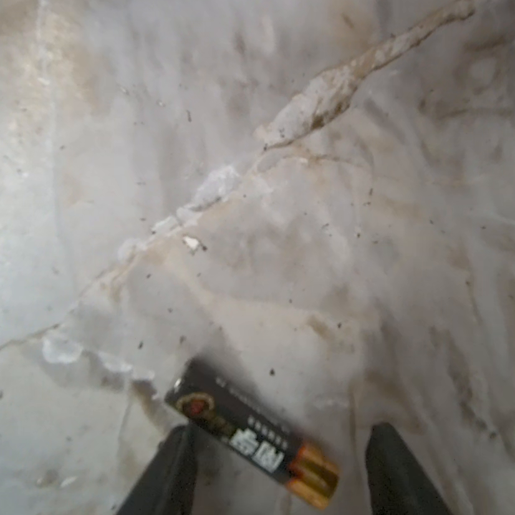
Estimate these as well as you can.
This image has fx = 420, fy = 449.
Operator: Along whichever side is longest, how long is the dark copper-ended battery at pixel [204, 396]?
(a) 0.021 metres
(b) 0.097 metres
(c) 0.045 metres
(d) 0.010 metres
Robot: (c) 0.045 metres
